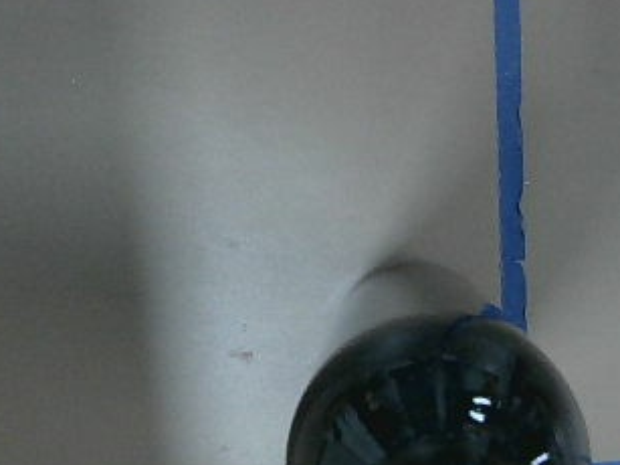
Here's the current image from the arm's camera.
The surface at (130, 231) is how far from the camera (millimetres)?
375
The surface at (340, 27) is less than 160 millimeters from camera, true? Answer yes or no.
no
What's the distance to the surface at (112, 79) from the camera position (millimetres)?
365
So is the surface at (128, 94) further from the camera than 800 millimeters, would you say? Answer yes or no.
no
